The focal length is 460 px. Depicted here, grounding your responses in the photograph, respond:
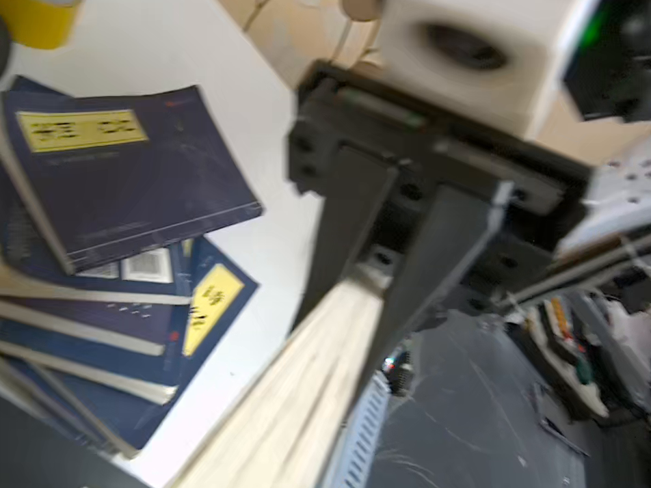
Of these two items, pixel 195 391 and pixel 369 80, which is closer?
pixel 369 80

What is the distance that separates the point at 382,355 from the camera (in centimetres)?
15.1

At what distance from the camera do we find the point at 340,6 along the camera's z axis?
2.302 feet

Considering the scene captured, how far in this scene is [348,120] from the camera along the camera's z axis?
0.163 m

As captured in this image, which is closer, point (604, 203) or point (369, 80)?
point (369, 80)

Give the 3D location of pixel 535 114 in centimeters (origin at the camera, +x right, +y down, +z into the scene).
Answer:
(6.2, -3.6, 15.2)

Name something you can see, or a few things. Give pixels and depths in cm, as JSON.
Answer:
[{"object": "books", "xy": [112, 192], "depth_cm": 31.9}]

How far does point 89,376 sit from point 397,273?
0.234 m

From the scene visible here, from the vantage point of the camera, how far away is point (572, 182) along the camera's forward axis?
16.8 cm

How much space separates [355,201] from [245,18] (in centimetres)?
67.7

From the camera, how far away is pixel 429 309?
157mm

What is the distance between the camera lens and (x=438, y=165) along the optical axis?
15.8 centimetres

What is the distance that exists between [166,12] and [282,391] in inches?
23.25

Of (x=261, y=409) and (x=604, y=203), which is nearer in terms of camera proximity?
(x=261, y=409)

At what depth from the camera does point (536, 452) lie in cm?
73.6

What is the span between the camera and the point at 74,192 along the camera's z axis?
299mm

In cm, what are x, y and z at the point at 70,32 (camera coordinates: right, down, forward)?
(-25.0, -19.1, 43.2)

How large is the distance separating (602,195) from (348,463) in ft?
1.073
